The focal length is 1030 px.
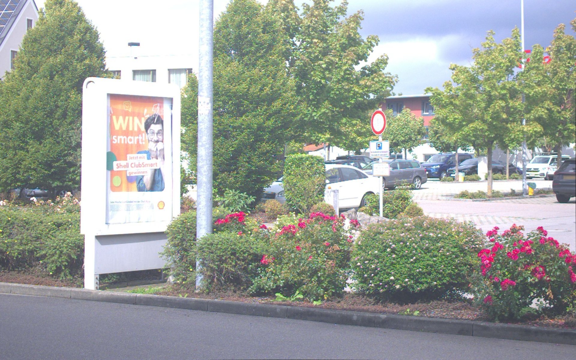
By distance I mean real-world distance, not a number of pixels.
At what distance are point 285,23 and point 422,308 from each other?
59.4 ft

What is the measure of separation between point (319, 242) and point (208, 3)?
10.3ft

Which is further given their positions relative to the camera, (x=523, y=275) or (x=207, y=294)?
(x=207, y=294)

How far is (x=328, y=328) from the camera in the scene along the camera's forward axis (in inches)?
392

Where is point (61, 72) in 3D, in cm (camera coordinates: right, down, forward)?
(-709, -326, 3243)

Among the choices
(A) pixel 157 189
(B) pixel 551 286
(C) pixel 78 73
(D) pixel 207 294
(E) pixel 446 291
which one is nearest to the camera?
(B) pixel 551 286

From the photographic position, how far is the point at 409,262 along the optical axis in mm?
10189

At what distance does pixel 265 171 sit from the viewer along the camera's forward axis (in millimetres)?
26779

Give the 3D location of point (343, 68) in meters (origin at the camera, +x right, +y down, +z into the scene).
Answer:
(1.63, -3.04, 29.19)

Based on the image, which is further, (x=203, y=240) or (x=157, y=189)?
(x=157, y=189)

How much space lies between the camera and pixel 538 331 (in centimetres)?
901

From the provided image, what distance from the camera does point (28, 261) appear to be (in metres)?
13.8

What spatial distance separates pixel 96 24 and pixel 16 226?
20709 millimetres

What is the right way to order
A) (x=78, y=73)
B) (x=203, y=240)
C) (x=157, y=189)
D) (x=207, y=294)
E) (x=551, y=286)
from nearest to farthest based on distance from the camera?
(x=551, y=286) → (x=207, y=294) → (x=203, y=240) → (x=157, y=189) → (x=78, y=73)

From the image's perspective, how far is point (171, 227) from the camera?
45.3 ft

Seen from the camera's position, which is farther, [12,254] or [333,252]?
[12,254]

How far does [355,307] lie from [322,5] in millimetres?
23365

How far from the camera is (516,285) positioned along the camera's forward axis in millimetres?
9172

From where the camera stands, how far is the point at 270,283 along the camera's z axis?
38.1 feet

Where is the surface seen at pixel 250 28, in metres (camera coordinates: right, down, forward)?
(-0.94, -3.84, 26.85)

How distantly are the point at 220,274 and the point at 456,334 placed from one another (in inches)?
131

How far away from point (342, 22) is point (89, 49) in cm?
816

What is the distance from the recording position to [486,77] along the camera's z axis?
38.8m
